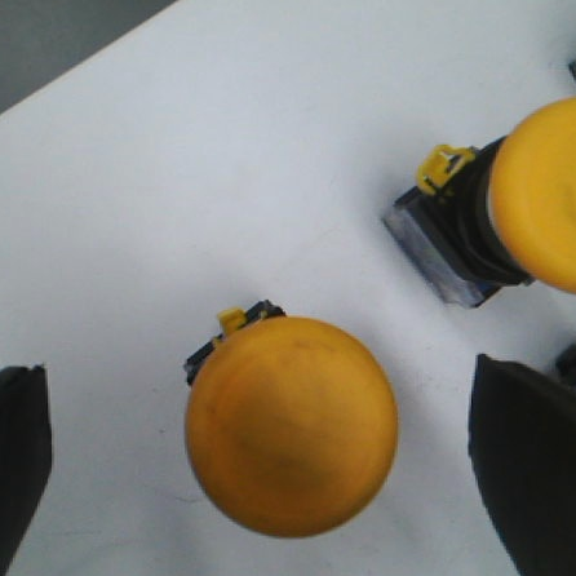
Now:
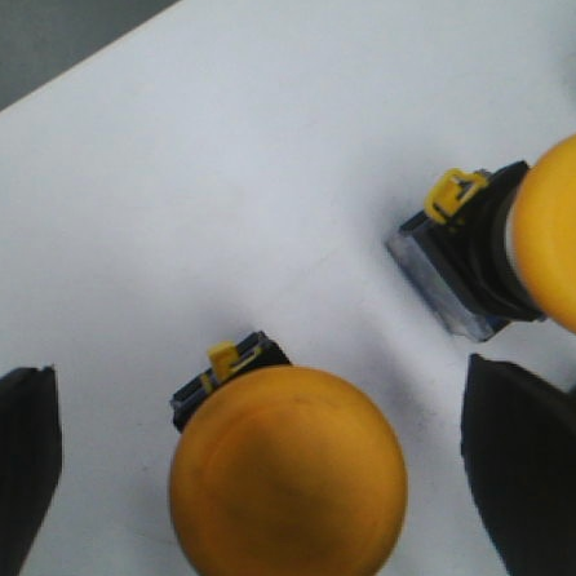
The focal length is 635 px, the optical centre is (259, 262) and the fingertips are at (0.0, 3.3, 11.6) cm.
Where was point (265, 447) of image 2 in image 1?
[270, 385]
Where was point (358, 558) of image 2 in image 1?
[355, 484]
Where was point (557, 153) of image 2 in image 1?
[531, 120]
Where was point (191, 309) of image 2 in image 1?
[201, 282]
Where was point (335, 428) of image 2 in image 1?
[332, 368]
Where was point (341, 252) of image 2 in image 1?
[340, 228]
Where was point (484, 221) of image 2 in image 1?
[470, 190]
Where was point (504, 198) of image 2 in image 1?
[487, 167]
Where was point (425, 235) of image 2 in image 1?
[418, 208]
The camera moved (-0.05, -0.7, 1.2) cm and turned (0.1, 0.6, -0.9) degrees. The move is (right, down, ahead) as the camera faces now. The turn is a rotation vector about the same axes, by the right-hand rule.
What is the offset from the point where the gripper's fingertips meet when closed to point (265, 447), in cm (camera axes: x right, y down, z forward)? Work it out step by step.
Same point in image 1: (270, 385)
Lens distortion: small
With the camera's turn undone = (270, 385) rotated by (-0.1, -0.6, 0.9) degrees = (261, 386)
Shift in y = 386 − 447 = -61 px
Pixels from centre = 386 − 262 = 124 px
Depth = (focal length × move down − pixels from centre × move ahead) / shift = (635 × (-0.7) − 124 × 1.2) / (-61) = (-444.5 − 148.8) / (-61) = -593.3 / (-61) = 9.7 cm
Right of the camera = (x − centre x) × depth / focal length = (265 − 259) × 9.7 / 635 = 0.1 cm
Down from the camera = (y − centre y) × depth / focal length = (447 − 262) × 9.7 / 635 = 2.8 cm
From the fingertips = (right, down, depth) − fingertips = (0.1, 2.8, 9.7) − (0.0, 3.3, 11.6) = (0.1, -0.5, -1.9) cm
If I closed now, would that point be between the fingertips? maybe
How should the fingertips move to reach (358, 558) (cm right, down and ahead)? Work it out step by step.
Same point in image 1: (355, 484)
Lens distortion: small
With the camera's turn undone = (355, 484) rotated by (-0.1, -0.6, 0.9) degrees = (345, 486)
Shift in y = 486 − 558 = -72 px
Pixels from centre = 486 − 262 = 224 px
Depth = (focal length × move down − pixels from centre × move ahead) / shift = (635 × (-0.7) − 224 × 1.2) / (-72) = (-444.5 − 268.8) / (-72) = -713.3 / (-72) = 9.9 cm
Right of the camera = (x − centre x) × depth / focal length = (358 − 259) × 9.9 / 635 = 1.5 cm
Down from the camera = (y − centre y) × depth / focal length = (558 − 262) × 9.9 / 635 = 4.6 cm
From the fingertips = (right, down, depth) − fingertips = (1.5, 4.6, 9.9) − (0.0, 3.3, 11.6) = (1.5, 1.3, -1.7) cm
If I closed now, would that point be between the fingertips? yes
